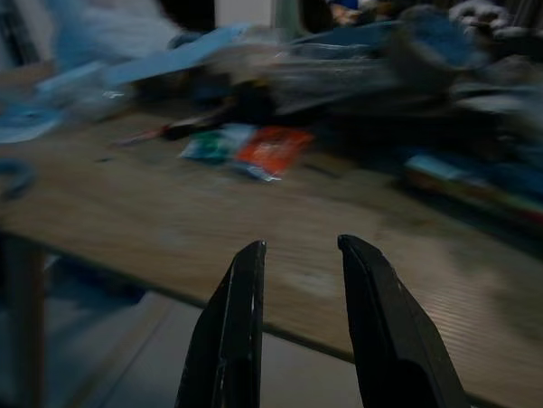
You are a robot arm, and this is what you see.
How much further from the lens than the orange wrapper located at column 271, row 148 is the spot at column 85, row 84, in cm? Format: JSON
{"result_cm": 7.4}
does the camera sit more than 20 centimetres from the spot at column 409, row 217
Format: JSON
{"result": true}
Estimate the real-world distance between the spot at column 510, row 57 and the orange wrapper located at column 271, row 148. (in cm) Format: JSON
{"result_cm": 23.1}
